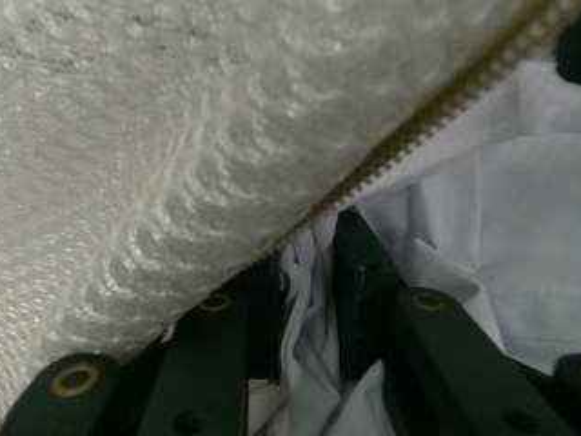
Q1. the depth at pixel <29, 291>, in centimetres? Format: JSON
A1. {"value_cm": 7.9}

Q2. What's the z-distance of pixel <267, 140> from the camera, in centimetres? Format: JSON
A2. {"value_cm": 5.0}

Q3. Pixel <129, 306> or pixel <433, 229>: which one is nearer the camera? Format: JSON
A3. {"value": "pixel <129, 306>"}

